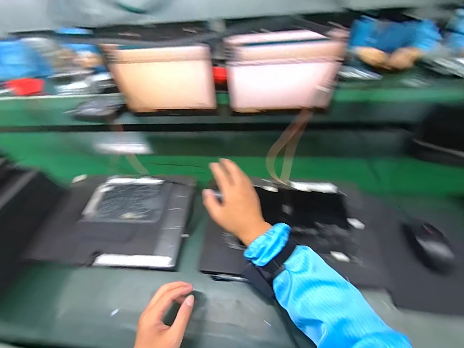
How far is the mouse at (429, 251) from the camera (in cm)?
43.4
